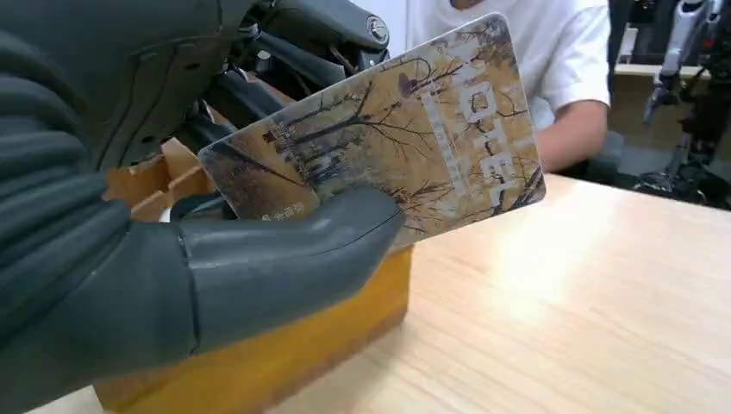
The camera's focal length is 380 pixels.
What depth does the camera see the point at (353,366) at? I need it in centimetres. 20.9cm.
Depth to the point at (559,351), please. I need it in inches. It's roughly 8.9in from the lens.
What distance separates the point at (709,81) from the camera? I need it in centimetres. I'd say 152.1cm.
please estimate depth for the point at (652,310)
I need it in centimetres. 26.2cm, roughly.
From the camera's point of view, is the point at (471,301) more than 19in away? No.
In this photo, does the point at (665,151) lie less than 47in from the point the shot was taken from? No.
